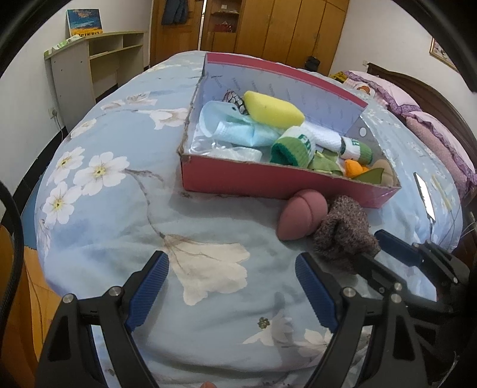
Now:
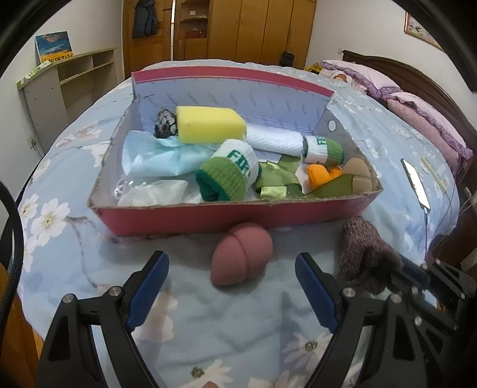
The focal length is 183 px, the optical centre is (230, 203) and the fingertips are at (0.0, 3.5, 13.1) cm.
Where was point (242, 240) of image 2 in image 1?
[309, 201]
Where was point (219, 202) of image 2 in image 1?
[300, 168]
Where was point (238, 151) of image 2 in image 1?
[305, 136]
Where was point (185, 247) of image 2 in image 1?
[256, 207]
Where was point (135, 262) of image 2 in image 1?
[209, 215]
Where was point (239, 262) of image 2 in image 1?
[307, 218]
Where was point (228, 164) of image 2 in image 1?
[300, 143]
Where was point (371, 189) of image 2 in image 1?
[393, 185]
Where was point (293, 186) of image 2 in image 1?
[336, 173]
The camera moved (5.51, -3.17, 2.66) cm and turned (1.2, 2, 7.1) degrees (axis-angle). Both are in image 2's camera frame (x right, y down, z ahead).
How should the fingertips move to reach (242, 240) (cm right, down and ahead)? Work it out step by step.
Same point in image 1: (309, 201)
Lens distortion: too large to triangulate
Estimated depth ≈ 12.0 cm
Right of the camera = (x − centre x) × depth / focal length = (242 − 230) × 12.0 / 183 = 0.8 cm
Down from the camera = (y − centre y) × depth / focal length = (240 − 203) × 12.0 / 183 = 2.4 cm
From the fingertips = (right, down, depth) − fingertips = (0.8, 2.4, 12.0) − (0.0, 3.5, 13.1) = (0.8, -1.1, -1.1) cm
Between the fingers? maybe
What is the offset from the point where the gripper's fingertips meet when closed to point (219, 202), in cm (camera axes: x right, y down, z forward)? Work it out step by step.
Same point in image 1: (300, 168)
Lens distortion: small
With the camera's turn undone = (300, 168) rotated by (-1.2, -2, -7.1) degrees = (288, 165)
Parallax in x = 288 − 219 = 69 px
Pixels from centre = 288 − 230 = 58 px
Depth = (focal length × move right − pixels from centre × move ahead) / parallax = (183 × 5.51 − 58 × 2.66) / 69 = (1008.33 − 154.28) / 69 = 854.05 / 69 = 12.4 cm
Right of the camera = (x − centre x) × depth / focal length = (219 − 230) × 12.4 / 183 = -0.7 cm
Down from the camera = (y − centre y) × depth / focal length = (202 − 203) × 12.4 / 183 = -0.1 cm
From the fingertips = (right, down, depth) − fingertips = (-0.7, -0.1, 12.4) − (0.0, 3.5, 13.1) = (-0.7, -3.6, -0.7) cm
Between the fingers? no
